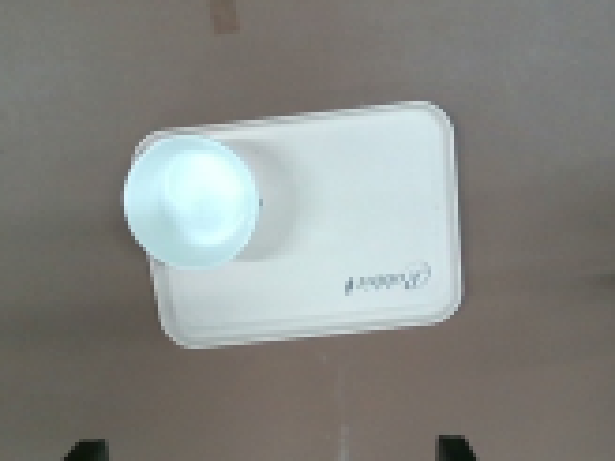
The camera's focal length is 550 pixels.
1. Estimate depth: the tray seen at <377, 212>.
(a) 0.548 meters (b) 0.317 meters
a
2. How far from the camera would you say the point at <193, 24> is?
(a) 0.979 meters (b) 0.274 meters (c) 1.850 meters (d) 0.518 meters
d
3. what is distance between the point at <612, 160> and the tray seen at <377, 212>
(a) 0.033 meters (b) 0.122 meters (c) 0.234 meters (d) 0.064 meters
c
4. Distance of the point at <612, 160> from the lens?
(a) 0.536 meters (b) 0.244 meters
a
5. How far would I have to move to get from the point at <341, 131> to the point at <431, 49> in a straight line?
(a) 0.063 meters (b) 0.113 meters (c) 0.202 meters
b
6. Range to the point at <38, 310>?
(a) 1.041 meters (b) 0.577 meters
b
